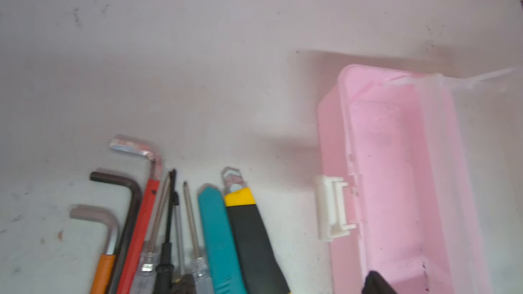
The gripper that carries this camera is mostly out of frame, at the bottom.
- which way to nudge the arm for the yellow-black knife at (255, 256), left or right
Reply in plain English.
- For the yellow-black knife at (255, 256), it's left.
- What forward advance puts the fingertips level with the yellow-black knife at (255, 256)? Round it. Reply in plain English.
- About 11 centimetres along the axis.
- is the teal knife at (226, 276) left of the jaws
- Yes
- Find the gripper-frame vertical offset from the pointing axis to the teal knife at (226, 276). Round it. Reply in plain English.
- The gripper's vertical error to the teal knife at (226, 276), expressed in its own frame, is 12 centimetres down.
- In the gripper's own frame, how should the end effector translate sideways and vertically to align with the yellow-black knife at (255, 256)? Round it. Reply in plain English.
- It's 2 centimetres left and 11 centimetres down in the gripper's frame.
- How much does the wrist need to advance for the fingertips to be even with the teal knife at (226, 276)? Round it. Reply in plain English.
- 10 centimetres forward.
